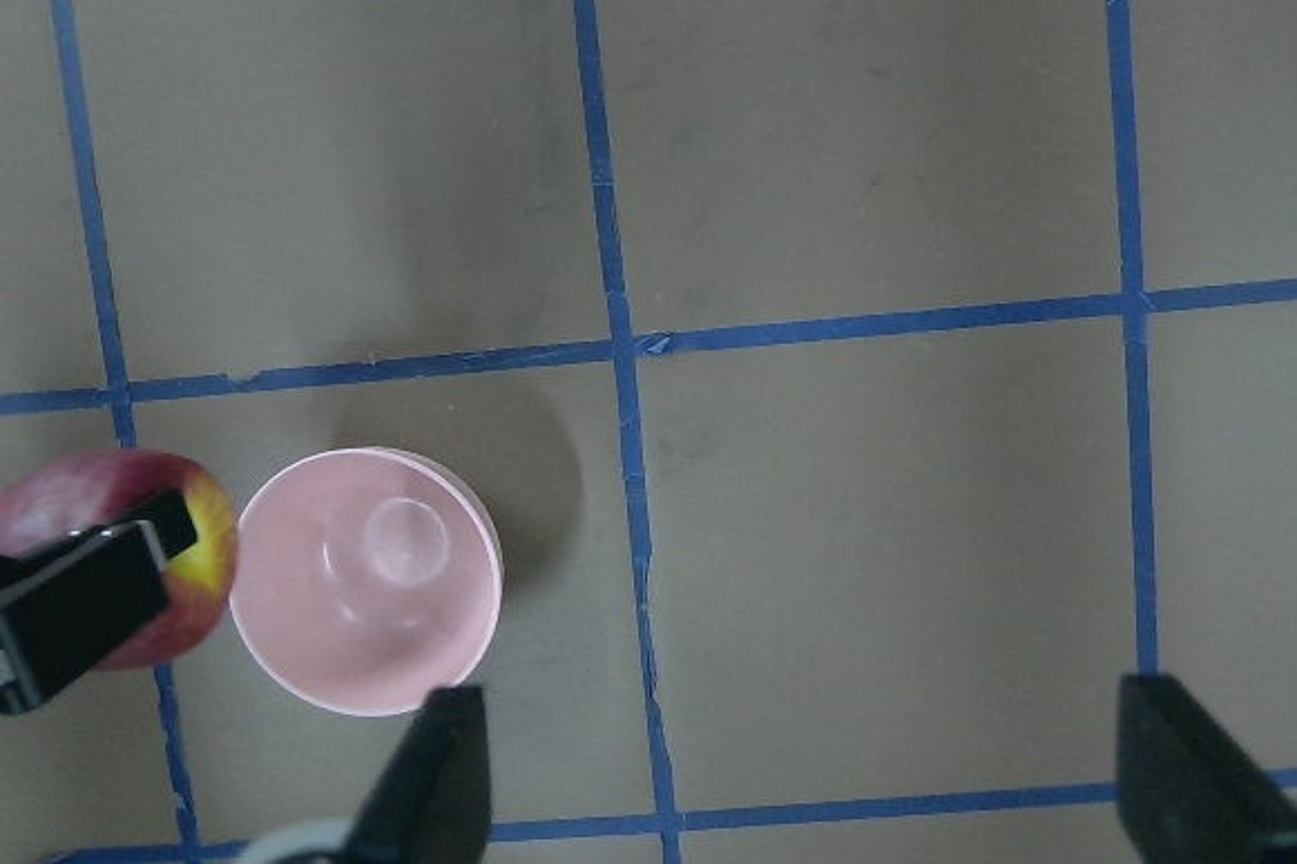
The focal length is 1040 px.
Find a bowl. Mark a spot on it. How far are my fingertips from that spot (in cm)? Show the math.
Where the fingertips would meet: at (796, 705), depth ≈ 16.0 cm
Bowl: at (364, 601), depth ≈ 50.5 cm
Forward = object depth - fingertip depth = 50.5 - 16.0 = 34.5 cm
Right of the fingertips ≈ -18.4 cm
Down from the fingertips ≈ 7.4 cm
Total distance = sqrt(forward^2 + right^2 + down^2) = sqrt(34.5^2 + (-18.4)^2 + 7.4^2) = 39.8 cm
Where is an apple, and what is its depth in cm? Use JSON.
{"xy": [85, 490], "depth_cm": 35.0}
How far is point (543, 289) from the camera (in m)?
0.481
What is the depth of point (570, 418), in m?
0.488
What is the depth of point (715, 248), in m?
0.476
